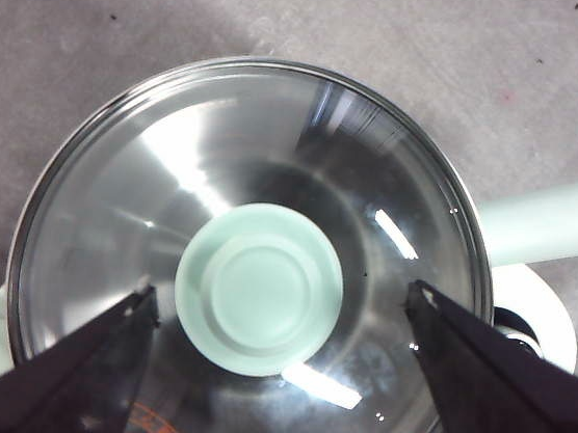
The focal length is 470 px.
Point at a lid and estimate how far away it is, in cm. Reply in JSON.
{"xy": [256, 289], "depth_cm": 11.6}
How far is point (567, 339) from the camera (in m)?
0.251
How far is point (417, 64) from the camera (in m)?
0.329
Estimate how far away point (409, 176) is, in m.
0.167
